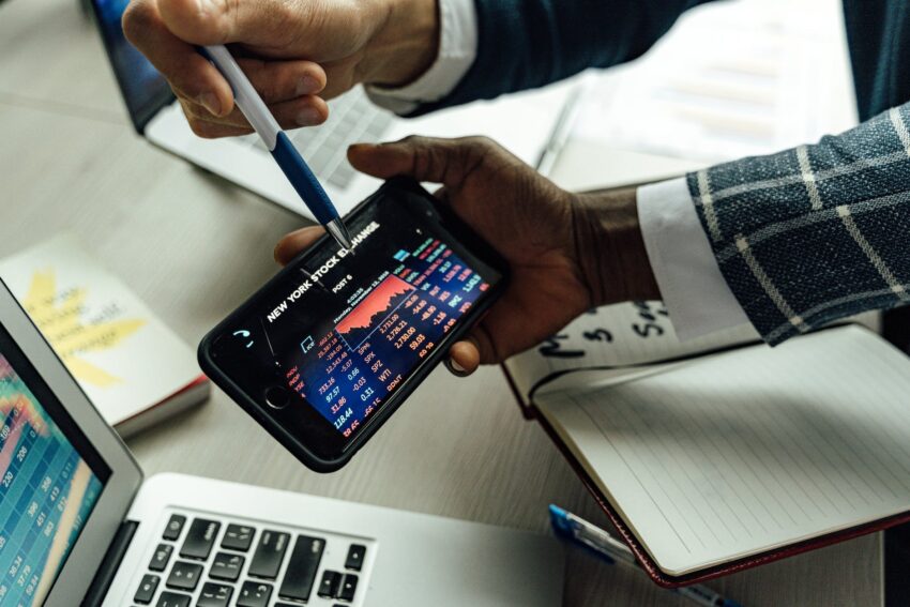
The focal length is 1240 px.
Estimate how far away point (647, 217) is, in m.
0.682
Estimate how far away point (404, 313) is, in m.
0.639
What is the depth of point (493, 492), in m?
0.646
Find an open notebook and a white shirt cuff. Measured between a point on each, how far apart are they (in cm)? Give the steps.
Open notebook: pixel (727, 436), depth ≈ 63.1 cm
White shirt cuff: pixel (684, 261), depth ≈ 67.2 cm
Offset in the image plane ≈ 9.1 cm
Depth offset = 67.2 − 63.1 = 4.1 cm
Total distance = √(offset in the image plane² + depth offset²) = √(9.1² + 4.1²) = 10.0 cm
